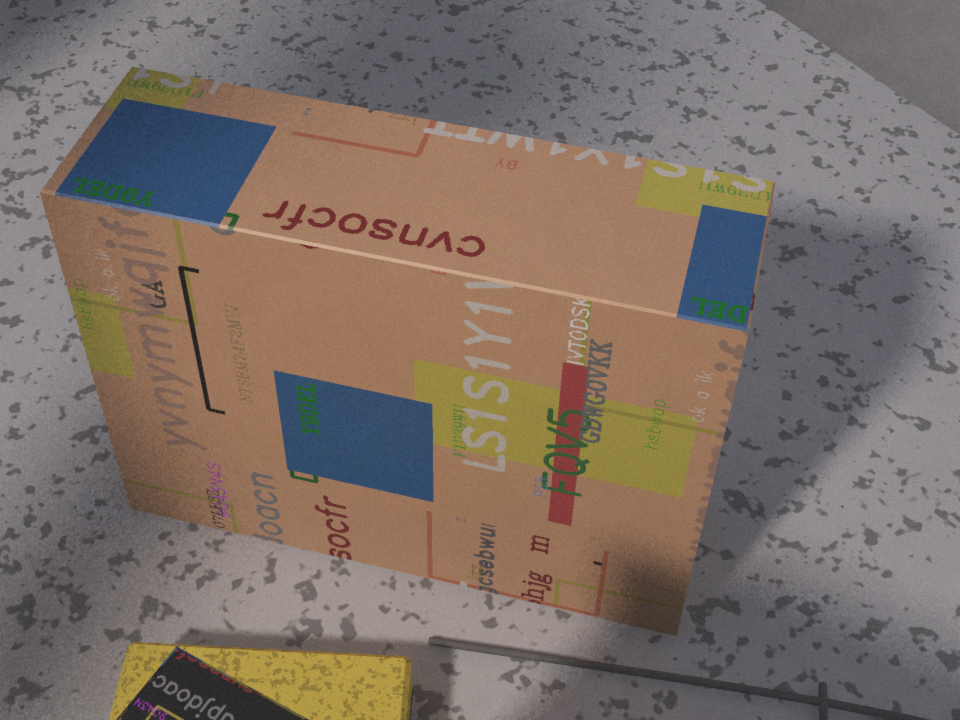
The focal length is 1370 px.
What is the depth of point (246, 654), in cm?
47.3
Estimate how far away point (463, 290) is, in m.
0.405
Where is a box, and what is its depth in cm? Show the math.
Position in the image: (411, 337)
Opposite edges: (57, 253), (729, 409)
Span in pixels = √((729 - 57)² + (409 - 253)²) = 690 px
Physical span ≈ 21.8 cm
Distance from the camera = focal length · physical span / span in pixels = 1370 · 21.8 / 690 = 43.3 cm
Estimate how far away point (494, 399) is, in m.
0.437
